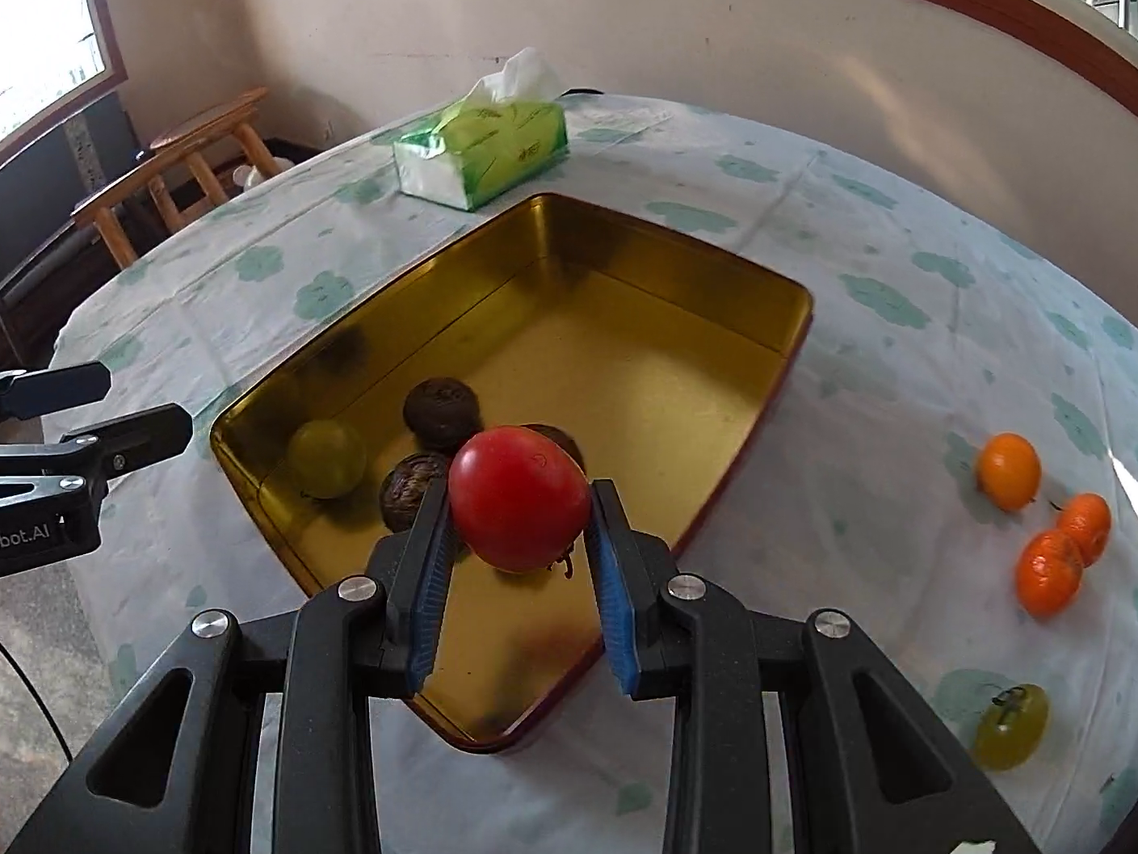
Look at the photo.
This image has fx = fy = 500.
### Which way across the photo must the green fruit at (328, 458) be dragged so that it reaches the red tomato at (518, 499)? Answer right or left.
right

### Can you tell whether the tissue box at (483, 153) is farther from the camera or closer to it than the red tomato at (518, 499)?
farther

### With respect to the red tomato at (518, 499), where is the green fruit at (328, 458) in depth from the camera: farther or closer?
farther

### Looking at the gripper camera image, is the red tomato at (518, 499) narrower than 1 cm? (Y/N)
N

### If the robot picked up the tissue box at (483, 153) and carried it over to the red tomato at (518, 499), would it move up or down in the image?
down

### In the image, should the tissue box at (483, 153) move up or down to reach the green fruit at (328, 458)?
down

